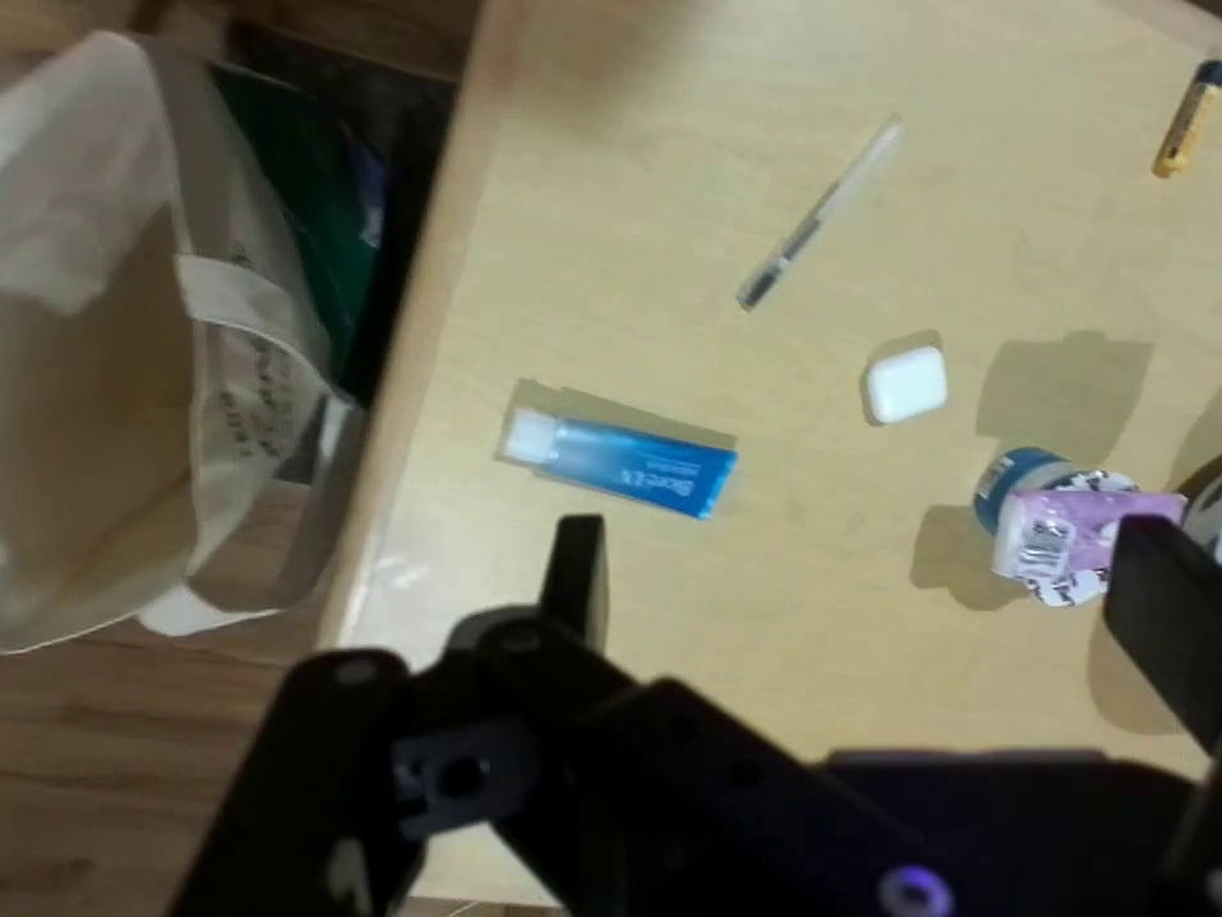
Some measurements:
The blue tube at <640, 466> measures 4.2 centimetres across.
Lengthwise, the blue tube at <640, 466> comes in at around 14.4 centimetres.
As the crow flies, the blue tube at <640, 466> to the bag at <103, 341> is 43.2 centimetres.
